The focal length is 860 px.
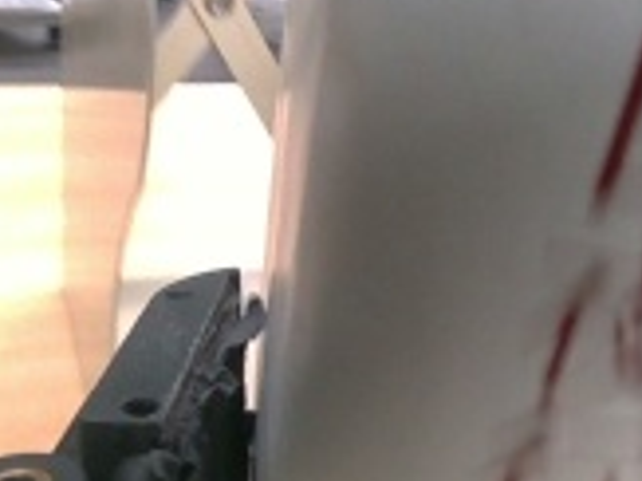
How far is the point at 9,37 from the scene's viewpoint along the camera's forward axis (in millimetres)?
1801

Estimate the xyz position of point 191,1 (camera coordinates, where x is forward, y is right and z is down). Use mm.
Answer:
(262, -39, -71)

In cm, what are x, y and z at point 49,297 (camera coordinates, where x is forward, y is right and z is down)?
(28.9, -9.1, 1.9)

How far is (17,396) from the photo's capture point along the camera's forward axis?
250mm

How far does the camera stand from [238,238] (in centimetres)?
34.3

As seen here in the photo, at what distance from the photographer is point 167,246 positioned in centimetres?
32.9

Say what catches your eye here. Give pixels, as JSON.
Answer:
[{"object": "book", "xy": [612, 254]}]

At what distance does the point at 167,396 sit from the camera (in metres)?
0.077

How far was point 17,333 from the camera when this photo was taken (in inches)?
10.74

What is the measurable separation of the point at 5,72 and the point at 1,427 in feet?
5.147

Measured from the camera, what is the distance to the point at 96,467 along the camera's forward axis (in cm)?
7.4

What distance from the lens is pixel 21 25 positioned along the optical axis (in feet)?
5.625
